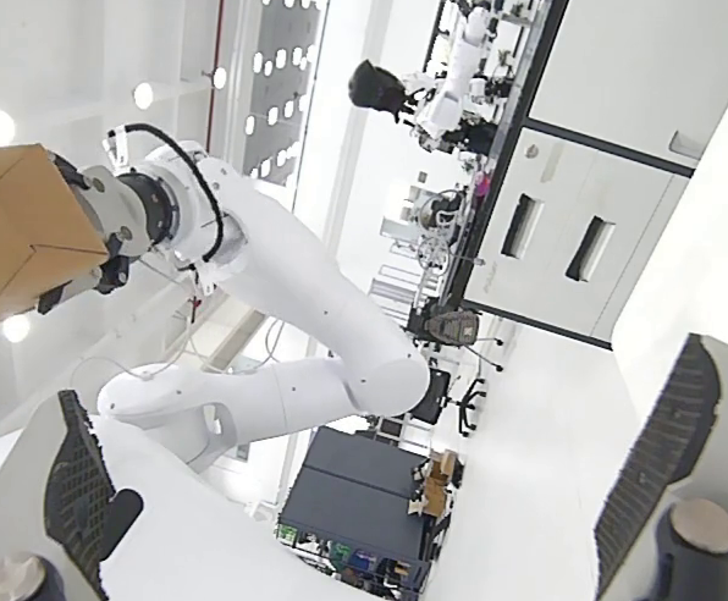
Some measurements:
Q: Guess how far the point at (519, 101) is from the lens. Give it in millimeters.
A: The range from the camera to the point at (519, 101) is 1036 millimeters.
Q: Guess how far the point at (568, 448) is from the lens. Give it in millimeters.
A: The range from the camera to the point at (568, 448) is 2900 millimeters.
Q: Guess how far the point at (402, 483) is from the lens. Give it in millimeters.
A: The range from the camera to the point at (402, 483) is 4861 millimeters.
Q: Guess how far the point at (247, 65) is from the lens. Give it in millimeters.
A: The range from the camera to the point at (247, 65) is 6598 millimeters.
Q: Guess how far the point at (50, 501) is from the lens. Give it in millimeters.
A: The range from the camera to the point at (50, 501) is 93 millimeters.
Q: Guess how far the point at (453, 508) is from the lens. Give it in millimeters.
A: The range from the camera to the point at (453, 508) is 5044 millimeters.
